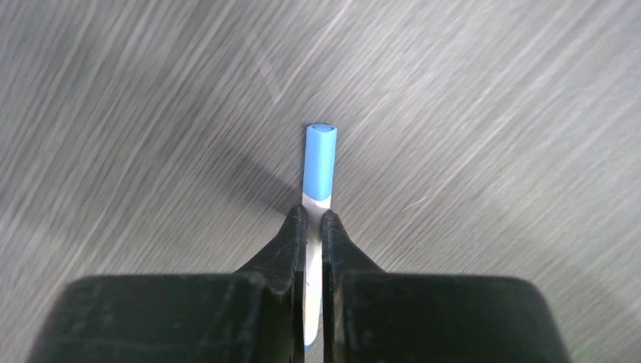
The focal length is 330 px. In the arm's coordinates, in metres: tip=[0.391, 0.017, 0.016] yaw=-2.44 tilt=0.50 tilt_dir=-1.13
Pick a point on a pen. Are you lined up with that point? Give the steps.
Pen: pixel (320, 162)
Where the gripper would land: (314, 212)
Gap right in the image ≈ 0.003 m
Gap up in the image ≈ 0.028 m
Image right, in the arm's axes = (cos(yaw), sin(yaw)) = (cos(-2.44), sin(-2.44)) = (-0.764, -0.645)
Image up, in the arm's axes = (-sin(yaw), cos(yaw)) = (0.645, -0.764)
Move = gap right × image right + gap up × image up = 0.003 × (-0.764, -0.645) + 0.028 × (0.645, -0.764) = (0.016, -0.023) m
Target = tip + move = (0.391, 0.017) + (0.016, -0.023) = (0.407, -0.006) m
Length of the move = √(0.016² + (-0.023)²) = 0.028 m
Lined up (within 0.02 m)? 0.028 ≥ 0.02, so no
